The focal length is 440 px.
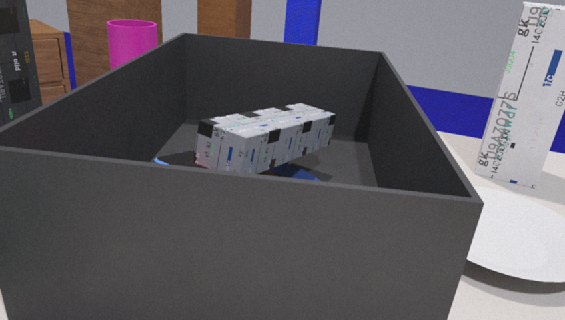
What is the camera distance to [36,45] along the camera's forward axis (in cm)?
146.5

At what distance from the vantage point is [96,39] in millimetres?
2176

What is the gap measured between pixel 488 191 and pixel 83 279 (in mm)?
384

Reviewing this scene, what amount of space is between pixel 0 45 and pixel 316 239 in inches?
12.39

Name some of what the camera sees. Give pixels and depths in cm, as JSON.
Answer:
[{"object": "box", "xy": [527, 99], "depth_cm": 47.4}, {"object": "plate", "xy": [519, 237], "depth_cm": 39.9}]

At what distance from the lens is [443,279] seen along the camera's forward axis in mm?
230

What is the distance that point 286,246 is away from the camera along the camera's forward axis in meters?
0.230

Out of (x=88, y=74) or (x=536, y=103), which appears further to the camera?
(x=88, y=74)

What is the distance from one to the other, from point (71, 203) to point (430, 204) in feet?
0.605

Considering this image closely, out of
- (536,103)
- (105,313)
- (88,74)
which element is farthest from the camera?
(88,74)

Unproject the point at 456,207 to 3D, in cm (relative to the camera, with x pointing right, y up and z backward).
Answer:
(8.5, -2.3, -21.2)

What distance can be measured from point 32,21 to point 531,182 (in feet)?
5.840

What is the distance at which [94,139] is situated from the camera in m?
0.347

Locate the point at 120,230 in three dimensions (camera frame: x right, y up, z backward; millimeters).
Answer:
(-87, -38, -234)

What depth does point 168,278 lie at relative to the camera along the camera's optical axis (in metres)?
0.245

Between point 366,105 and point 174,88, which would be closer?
point 174,88

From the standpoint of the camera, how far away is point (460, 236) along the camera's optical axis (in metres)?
0.218

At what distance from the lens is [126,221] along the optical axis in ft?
0.759
